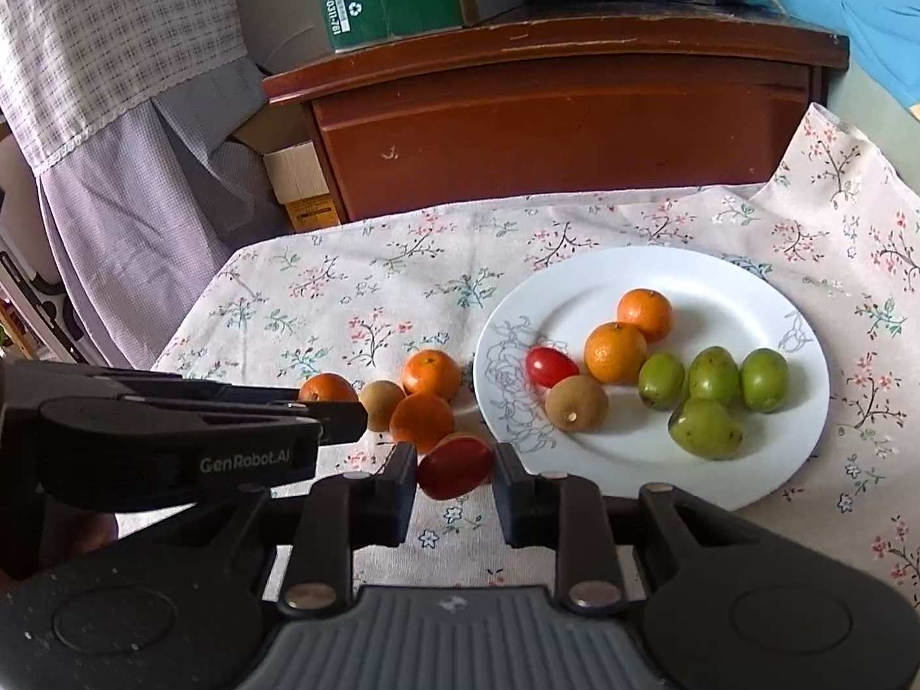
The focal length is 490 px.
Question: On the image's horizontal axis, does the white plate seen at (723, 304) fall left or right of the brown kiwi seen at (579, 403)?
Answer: right

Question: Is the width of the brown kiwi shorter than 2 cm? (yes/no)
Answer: no

